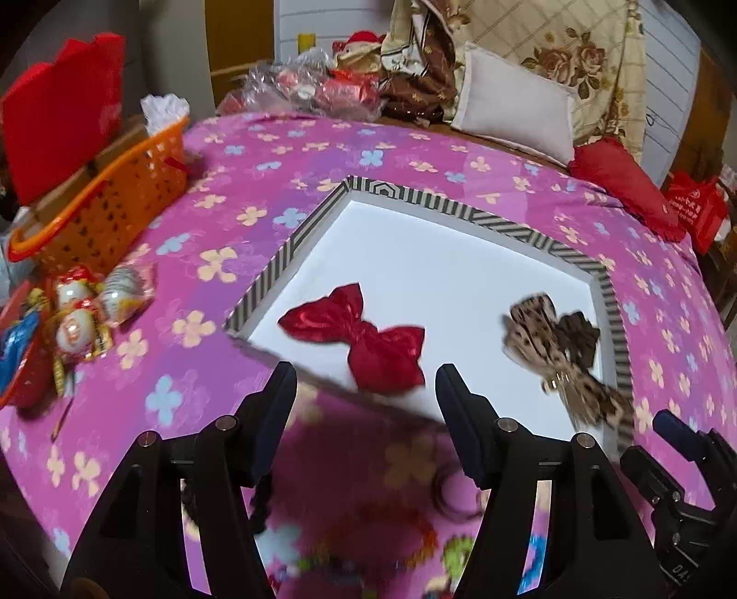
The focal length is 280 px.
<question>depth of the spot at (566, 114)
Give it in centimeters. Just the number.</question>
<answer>60.7</answer>
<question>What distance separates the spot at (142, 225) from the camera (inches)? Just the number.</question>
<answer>11.9</answer>
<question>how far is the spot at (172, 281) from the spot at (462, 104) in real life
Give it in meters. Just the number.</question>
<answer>0.851</answer>
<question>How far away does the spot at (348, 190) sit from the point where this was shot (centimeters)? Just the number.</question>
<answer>31.5</answer>
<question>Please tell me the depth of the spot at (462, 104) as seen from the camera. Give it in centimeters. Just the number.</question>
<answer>65.8</answer>
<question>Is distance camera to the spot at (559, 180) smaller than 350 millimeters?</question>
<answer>no</answer>
